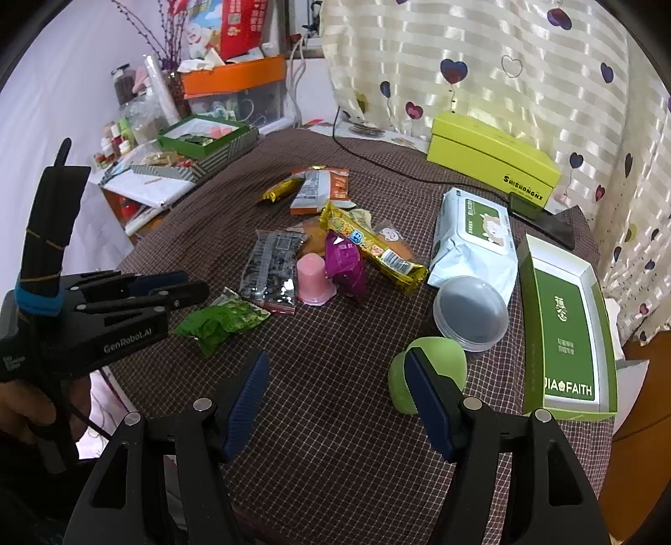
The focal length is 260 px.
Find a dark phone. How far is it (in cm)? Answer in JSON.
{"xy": [523, 208], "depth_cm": 37.2}
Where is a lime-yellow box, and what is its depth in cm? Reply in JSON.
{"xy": [469, 146], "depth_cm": 39.4}
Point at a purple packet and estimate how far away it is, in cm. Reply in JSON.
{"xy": [343, 260], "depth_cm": 23.9}
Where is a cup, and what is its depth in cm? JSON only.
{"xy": [315, 288], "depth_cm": 25.3}
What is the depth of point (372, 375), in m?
0.221
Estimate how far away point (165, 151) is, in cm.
51.0
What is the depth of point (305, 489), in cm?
15.8
